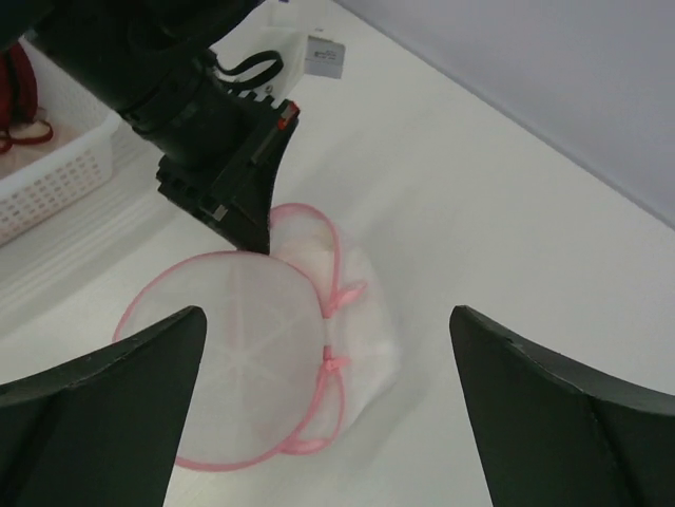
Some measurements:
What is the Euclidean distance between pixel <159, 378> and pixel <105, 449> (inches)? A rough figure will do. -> approx 1 inch
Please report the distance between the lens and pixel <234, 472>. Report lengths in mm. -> Around 359 millimeters.
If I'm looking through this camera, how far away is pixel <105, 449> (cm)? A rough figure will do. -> Maybe 8 centimeters.
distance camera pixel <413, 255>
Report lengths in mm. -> That's 482 millimeters.
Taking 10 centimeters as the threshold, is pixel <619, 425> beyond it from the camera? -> no
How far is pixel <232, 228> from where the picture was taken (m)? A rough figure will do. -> About 0.29 meters.
